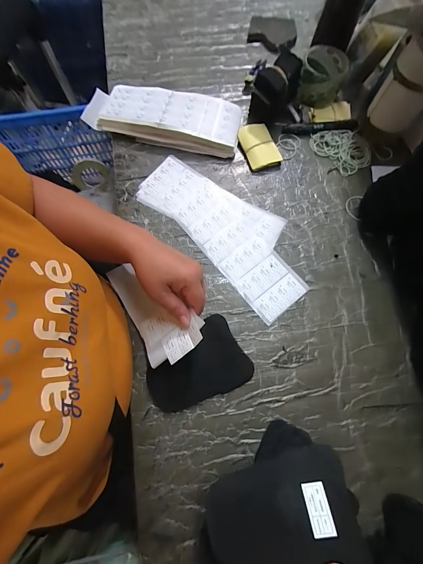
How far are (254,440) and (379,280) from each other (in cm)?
31.7

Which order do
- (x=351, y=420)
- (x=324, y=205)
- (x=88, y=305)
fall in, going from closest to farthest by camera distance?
1. (x=88, y=305)
2. (x=351, y=420)
3. (x=324, y=205)

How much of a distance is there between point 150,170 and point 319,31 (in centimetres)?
43.1

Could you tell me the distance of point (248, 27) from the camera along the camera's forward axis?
24.40 inches

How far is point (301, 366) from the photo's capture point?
400 mm

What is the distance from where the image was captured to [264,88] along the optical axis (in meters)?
0.483

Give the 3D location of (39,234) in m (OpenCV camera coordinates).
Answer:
(-0.178, -0.049, 0.277)

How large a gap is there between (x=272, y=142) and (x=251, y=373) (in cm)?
41.9

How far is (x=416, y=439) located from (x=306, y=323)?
0.685 ft

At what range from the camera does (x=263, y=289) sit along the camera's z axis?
0.435 metres

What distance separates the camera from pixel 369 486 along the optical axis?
13.76 inches

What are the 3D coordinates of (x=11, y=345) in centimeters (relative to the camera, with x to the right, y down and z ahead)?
(-15.9, 5.0, 21.3)

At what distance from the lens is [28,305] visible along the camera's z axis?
0.237m

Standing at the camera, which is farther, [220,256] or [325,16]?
[325,16]

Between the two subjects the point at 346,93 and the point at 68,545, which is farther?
the point at 346,93

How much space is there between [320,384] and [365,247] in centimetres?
25.1

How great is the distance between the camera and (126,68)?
1.838 feet

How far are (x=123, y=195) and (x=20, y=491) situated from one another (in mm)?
420

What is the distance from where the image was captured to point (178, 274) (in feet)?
1.051

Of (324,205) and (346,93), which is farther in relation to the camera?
(346,93)

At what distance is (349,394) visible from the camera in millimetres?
388

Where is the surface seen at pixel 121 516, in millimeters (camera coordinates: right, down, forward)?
(-151, 395, 450)

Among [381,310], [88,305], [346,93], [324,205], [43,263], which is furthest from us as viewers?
[346,93]
